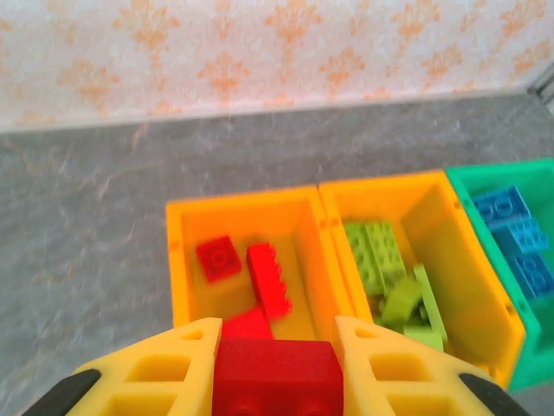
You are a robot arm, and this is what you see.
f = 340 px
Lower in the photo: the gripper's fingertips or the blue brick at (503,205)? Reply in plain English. The gripper's fingertips are lower in the photo.
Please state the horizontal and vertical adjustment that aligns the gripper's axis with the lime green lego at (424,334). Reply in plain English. It's 11.5 cm right and 13.0 cm down.
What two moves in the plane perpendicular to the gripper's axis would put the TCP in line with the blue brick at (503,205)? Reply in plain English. The gripper should go 20.9 cm right and 6.2 cm down.
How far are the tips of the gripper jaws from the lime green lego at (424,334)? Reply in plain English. About 21.5 cm.
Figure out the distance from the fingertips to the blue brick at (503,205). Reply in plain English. About 30.8 cm straight-line.
